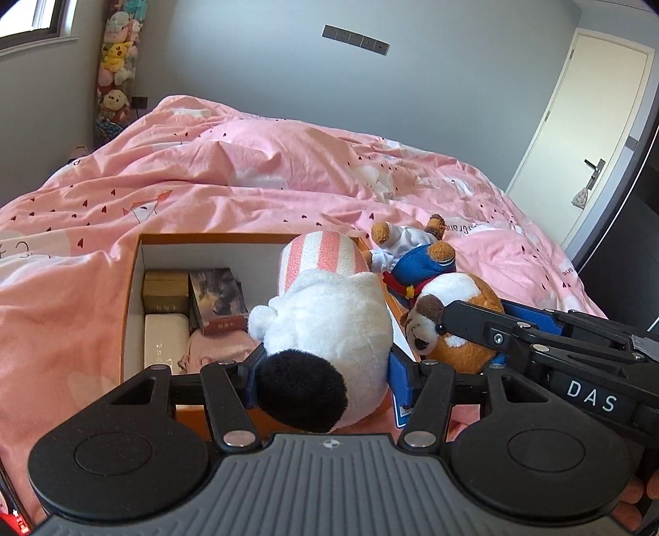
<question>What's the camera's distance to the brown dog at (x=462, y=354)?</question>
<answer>about 156 mm</answer>
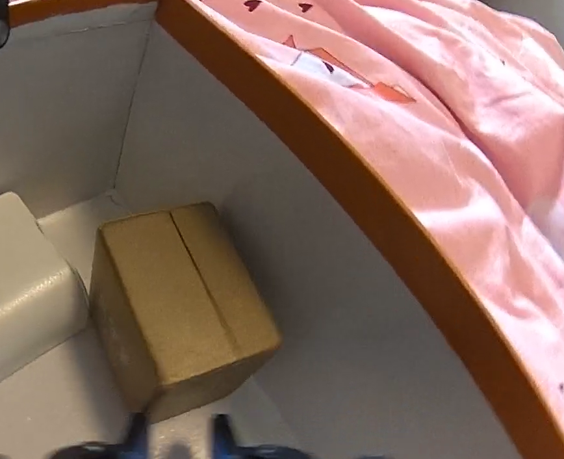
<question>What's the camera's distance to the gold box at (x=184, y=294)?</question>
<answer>about 138 mm</answer>
